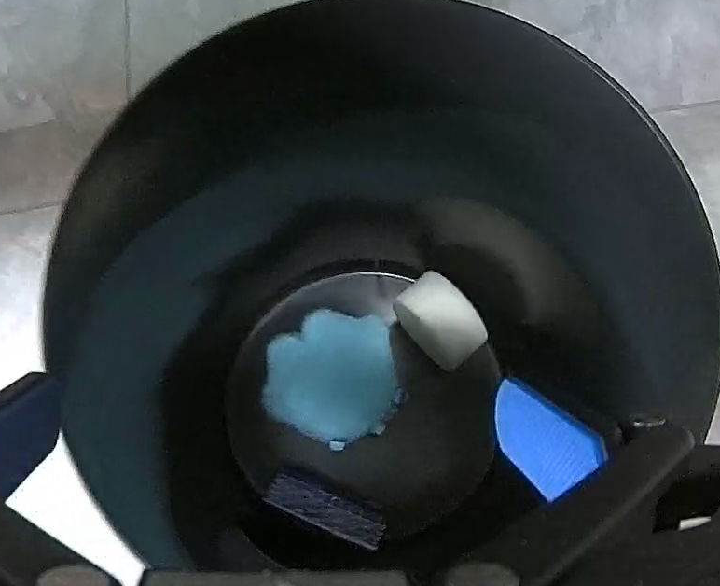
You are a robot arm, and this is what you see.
pixel 688,72 range from camera: 55 cm
depth at pixel 401,414: 45 cm
pixel 199,132 / pixel 22,439 distance: 16 cm
pixel 401,414 distance from pixel 688,72: 39 cm
Euclidean distance pixel 66,45 to pixel 79,212: 42 cm
lens-to-pixel 66,45 distance: 55 cm
farther item, pixel 640,481 vs pixel 22,439: pixel 22,439
which farther pixel 79,212 or pixel 199,132: pixel 199,132
